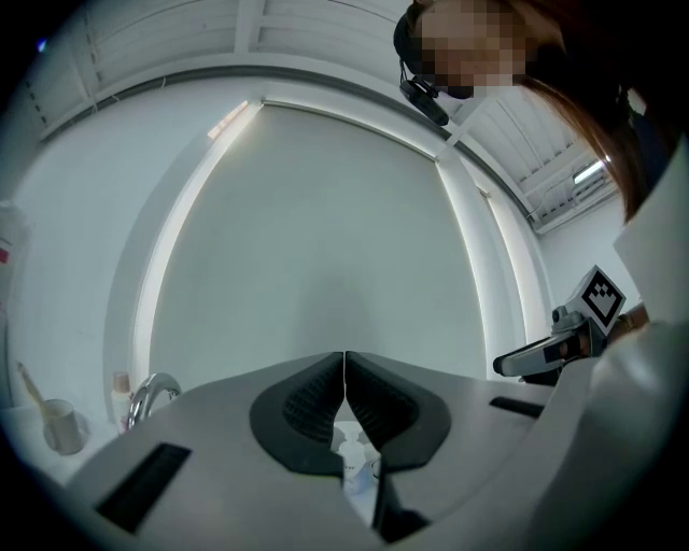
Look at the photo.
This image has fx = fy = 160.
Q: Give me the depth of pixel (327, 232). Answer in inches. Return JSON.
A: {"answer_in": 24.5}
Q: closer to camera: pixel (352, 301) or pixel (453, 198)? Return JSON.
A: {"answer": "pixel (352, 301)"}
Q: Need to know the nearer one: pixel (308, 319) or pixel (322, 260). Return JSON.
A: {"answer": "pixel (308, 319)"}
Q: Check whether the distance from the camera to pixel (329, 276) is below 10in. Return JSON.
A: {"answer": false}
